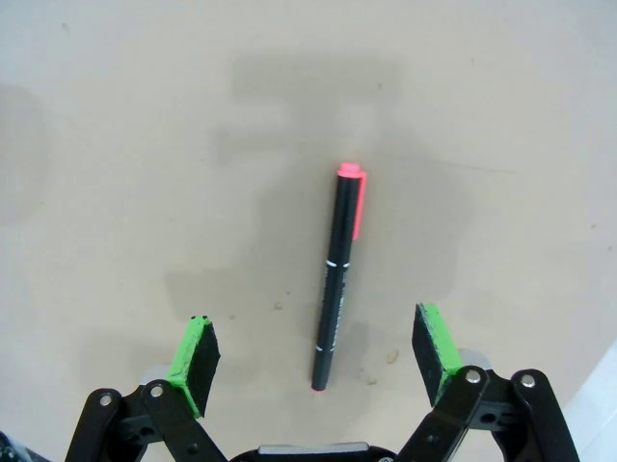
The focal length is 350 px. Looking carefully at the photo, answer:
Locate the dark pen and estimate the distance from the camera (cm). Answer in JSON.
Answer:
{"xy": [337, 279], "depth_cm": 17.0}

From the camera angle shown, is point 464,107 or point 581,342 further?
point 581,342

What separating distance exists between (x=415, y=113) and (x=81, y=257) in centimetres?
19.3

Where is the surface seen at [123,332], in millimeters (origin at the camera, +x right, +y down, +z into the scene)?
(-111, 57, 185)

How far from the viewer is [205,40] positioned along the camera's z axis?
5.43 inches

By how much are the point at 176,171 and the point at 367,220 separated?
9.7 cm

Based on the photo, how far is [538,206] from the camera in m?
0.178

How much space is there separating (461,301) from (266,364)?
123 mm

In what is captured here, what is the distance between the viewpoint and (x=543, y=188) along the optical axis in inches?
6.86

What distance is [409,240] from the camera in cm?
17.8

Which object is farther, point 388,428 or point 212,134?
point 388,428

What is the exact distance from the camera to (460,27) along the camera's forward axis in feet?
0.467

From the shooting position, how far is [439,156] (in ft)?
0.539

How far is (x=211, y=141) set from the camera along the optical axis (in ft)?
0.505

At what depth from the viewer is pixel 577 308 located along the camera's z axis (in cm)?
21.0

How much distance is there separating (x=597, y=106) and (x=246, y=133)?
0.718 ft

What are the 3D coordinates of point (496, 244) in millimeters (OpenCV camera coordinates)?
(109, 4, 184)

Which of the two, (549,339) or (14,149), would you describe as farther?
(549,339)
